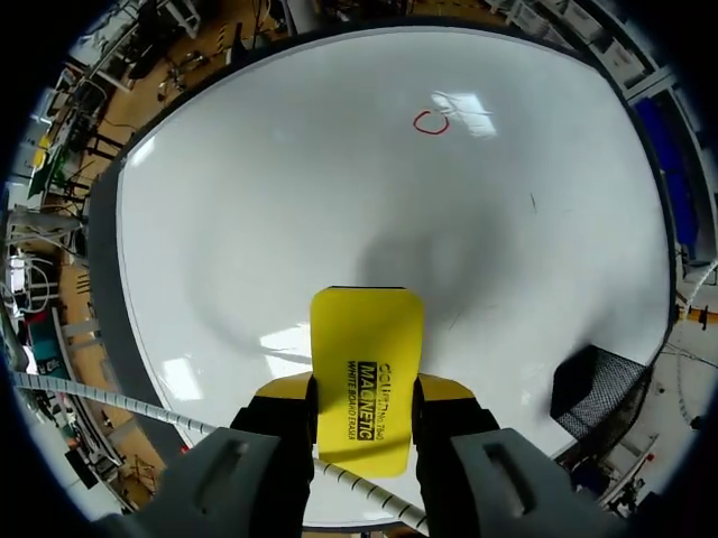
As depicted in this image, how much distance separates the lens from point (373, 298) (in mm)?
94

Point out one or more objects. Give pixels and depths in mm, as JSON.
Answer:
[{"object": "eraser", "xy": [367, 381], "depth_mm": 90}]

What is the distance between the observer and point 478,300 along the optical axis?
0.17m

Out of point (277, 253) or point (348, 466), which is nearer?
point (348, 466)

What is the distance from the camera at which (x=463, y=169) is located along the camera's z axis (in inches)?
6.41

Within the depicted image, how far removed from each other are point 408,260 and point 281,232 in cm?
9.7

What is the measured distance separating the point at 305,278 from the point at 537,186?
0.708 feet

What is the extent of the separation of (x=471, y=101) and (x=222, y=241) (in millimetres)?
255

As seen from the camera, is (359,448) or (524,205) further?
(524,205)

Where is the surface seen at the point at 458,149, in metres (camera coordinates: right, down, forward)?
(0.076, -0.101, 0.162)

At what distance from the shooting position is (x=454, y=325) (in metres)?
0.17

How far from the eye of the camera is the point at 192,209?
17.1 centimetres

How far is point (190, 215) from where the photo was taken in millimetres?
171

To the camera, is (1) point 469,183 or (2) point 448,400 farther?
(1) point 469,183

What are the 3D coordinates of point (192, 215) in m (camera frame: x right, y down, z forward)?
(-0.159, -0.054, 0.171)

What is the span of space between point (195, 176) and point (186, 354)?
0.573 ft

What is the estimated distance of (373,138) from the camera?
16.4 centimetres

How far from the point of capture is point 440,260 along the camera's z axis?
0.17 metres
